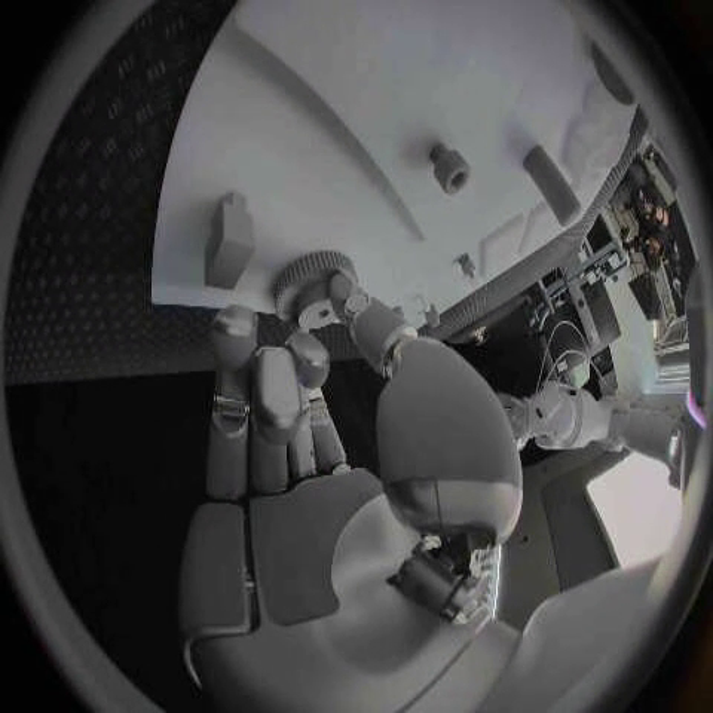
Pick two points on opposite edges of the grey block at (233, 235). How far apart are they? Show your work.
Actual size ≈ 3.2 cm
Edges: (223, 289), (241, 196)
Apparent size = √((241 - 223)² + (289 - 196)²) = 95 px
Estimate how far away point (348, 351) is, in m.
0.352
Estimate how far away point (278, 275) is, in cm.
12.0
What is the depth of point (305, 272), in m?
0.111
